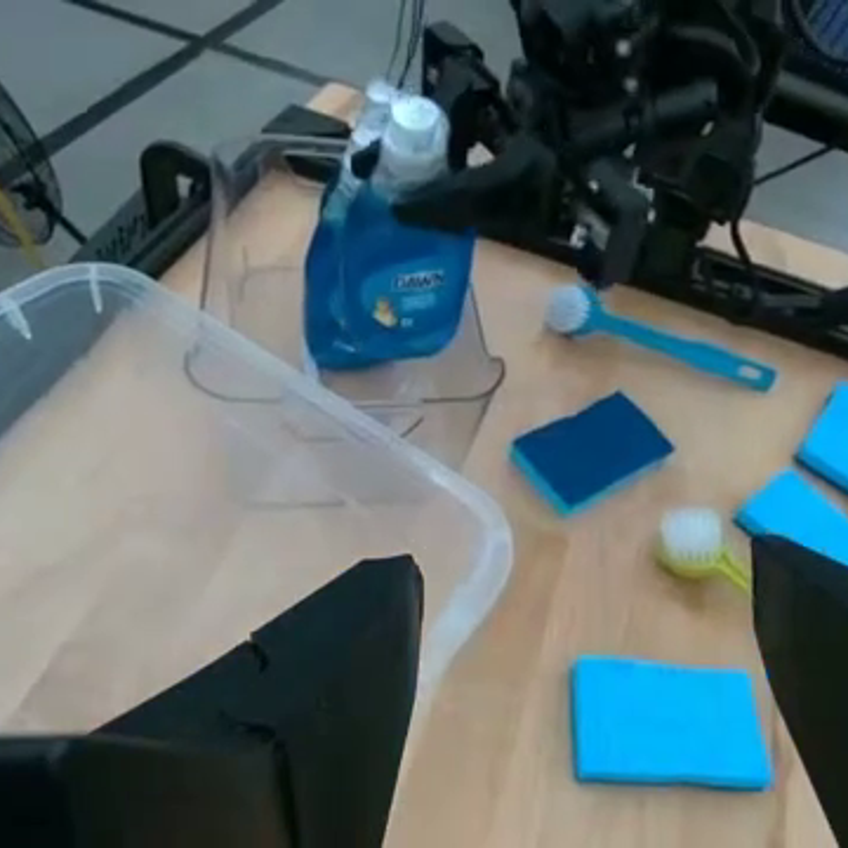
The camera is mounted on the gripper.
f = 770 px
(1) If horizontal pixel positions are counted from the image's right edge, is the blue sponge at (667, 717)'s value smaller or larger than the gripper's?
a. larger
b. smaller
Solution: b
(2) If the gripper sweeps from the far left of the camera view to the far right, does it pass the blue sponge after or before passing its current position?
a. after
b. before
Solution: a
